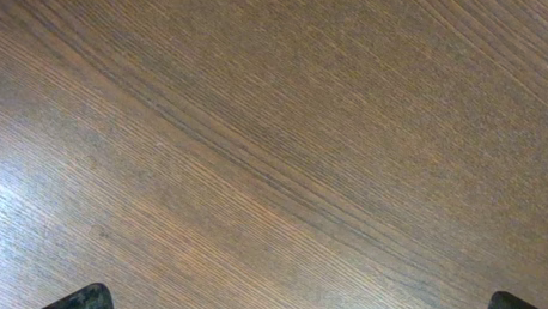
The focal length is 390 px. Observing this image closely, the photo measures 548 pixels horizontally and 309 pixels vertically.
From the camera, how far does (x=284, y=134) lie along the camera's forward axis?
0.279 metres

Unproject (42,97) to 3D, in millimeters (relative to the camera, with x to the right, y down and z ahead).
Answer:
(-160, -39, 285)

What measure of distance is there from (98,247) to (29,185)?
0.065 metres

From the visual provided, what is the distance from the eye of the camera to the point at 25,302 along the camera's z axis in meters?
0.298

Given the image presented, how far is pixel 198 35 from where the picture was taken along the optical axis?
0.276 meters

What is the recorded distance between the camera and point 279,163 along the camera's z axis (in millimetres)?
280

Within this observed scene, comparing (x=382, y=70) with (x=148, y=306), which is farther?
(x=148, y=306)

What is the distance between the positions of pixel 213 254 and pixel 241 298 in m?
0.040

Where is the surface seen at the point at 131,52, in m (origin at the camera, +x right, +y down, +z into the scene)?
(-0.097, -0.070, 0.279)

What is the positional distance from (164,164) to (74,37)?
105mm

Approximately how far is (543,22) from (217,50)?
23.2 cm

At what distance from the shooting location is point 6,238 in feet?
0.965

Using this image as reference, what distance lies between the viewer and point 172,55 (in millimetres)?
278

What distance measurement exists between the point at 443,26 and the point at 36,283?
0.348 metres

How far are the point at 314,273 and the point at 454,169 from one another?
0.424 ft

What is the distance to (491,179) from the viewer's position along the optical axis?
0.274 m

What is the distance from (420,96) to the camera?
0.891 ft

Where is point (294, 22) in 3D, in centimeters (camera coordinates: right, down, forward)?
(1.5, -9.1, 27.2)

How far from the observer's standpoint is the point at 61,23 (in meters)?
0.280
